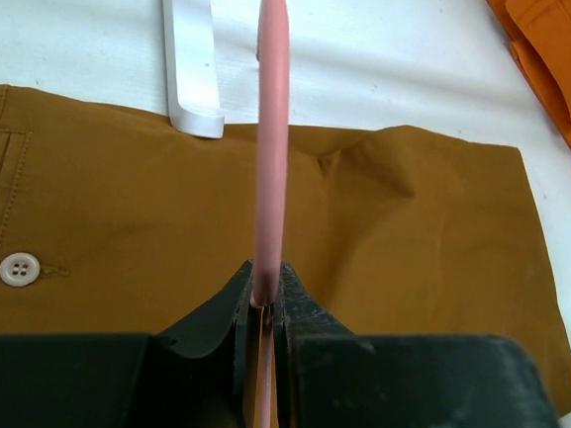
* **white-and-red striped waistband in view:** N
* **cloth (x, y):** <140, 220>
